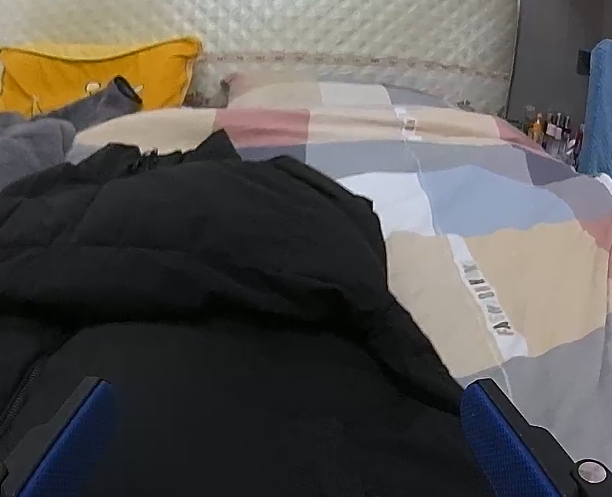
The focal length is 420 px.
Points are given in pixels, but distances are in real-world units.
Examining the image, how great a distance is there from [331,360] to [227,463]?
0.366 ft

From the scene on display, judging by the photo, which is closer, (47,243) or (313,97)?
(47,243)

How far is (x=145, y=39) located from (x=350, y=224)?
1.027 meters

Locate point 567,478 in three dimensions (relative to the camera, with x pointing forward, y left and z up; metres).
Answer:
(0.064, -0.054, -0.046)

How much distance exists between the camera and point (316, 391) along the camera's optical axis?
24.7 cm

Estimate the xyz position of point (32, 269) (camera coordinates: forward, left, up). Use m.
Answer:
(0.267, 0.204, -0.015)

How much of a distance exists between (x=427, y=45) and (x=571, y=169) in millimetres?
572

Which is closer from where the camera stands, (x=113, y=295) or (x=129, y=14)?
(x=113, y=295)

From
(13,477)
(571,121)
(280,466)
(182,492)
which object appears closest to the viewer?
(13,477)

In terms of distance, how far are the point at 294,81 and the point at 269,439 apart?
97.6 centimetres

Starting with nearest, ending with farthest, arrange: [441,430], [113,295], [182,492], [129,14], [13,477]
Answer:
[13,477]
[182,492]
[441,430]
[113,295]
[129,14]

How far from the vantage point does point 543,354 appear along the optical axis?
317mm

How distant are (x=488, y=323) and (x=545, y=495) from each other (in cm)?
32.5

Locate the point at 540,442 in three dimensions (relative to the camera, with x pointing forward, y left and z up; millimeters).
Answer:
(78, -54, -43)

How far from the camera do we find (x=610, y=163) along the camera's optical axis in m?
0.864

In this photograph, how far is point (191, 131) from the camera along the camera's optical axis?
29.25 inches

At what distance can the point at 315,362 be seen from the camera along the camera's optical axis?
0.881 ft

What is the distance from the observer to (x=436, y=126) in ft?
2.736

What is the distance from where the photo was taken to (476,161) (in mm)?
697

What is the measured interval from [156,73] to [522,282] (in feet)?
3.050

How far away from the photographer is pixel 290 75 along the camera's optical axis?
105.7 cm

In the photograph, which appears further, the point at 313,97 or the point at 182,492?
the point at 313,97

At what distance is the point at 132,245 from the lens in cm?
28.4
